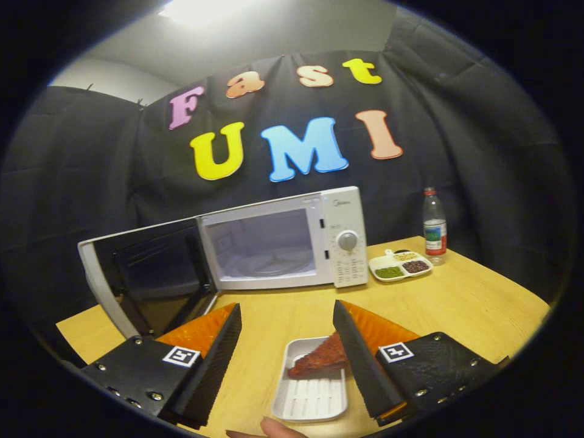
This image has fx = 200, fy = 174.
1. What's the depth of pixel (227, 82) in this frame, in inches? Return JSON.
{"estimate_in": 34.8}
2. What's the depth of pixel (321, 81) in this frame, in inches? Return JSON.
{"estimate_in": 31.7}
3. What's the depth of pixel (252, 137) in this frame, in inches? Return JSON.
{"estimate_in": 33.8}
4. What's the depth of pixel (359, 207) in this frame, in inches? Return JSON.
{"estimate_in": 14.6}
